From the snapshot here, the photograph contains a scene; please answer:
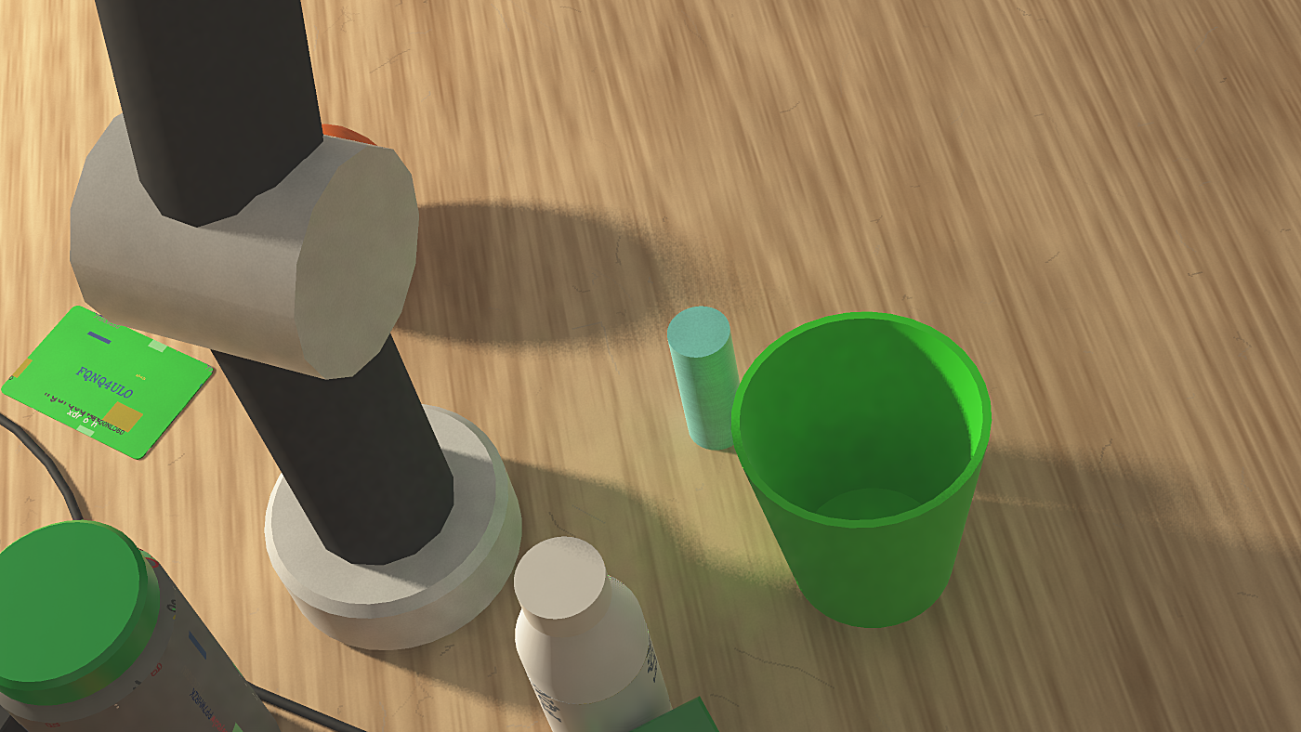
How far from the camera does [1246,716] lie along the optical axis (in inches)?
25.45

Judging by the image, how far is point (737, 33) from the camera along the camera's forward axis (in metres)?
0.881

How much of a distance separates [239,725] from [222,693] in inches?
0.81

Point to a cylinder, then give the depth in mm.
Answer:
(704,373), 699 mm

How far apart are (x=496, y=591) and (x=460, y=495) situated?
0.041m

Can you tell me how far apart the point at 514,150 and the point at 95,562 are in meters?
0.340

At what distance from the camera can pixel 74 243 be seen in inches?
21.98

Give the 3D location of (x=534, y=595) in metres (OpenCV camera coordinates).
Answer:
(-0.037, 0.074, 0.579)

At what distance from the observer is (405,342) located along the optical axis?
2.622 feet

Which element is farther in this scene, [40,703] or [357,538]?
[357,538]

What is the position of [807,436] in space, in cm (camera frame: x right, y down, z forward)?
(5.9, 2.7, 68.6)

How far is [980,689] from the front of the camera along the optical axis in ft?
2.187

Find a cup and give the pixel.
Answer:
(864, 457)

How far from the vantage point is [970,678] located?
670 mm

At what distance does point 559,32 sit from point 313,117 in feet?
1.214

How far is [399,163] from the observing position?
1.882 ft

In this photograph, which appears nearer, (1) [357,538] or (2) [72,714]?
(2) [72,714]

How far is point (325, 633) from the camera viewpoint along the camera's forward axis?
713mm

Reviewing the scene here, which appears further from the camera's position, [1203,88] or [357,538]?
[1203,88]
